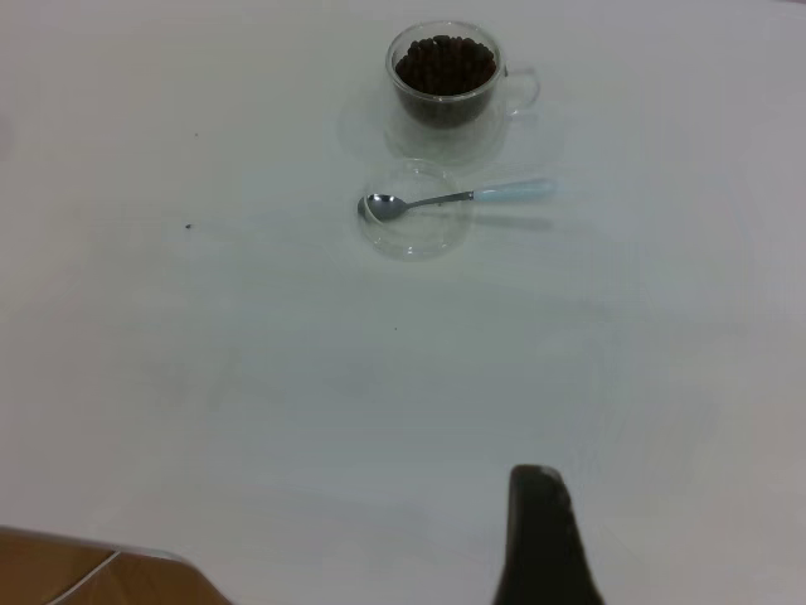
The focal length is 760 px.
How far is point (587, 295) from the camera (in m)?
0.549
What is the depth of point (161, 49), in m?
0.708
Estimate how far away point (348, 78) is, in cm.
67.7
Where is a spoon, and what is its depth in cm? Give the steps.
Location: (384, 207)
Edges: (358, 209), (552, 191)
Size in the image = √((552 − 358)² + (209 − 191)²) = 195 px
Actual size ≈ 15.3 cm
Depth = focal length × actual size ÷ size in the image = 760 × 15.3 ÷ 195 = 59.6 cm
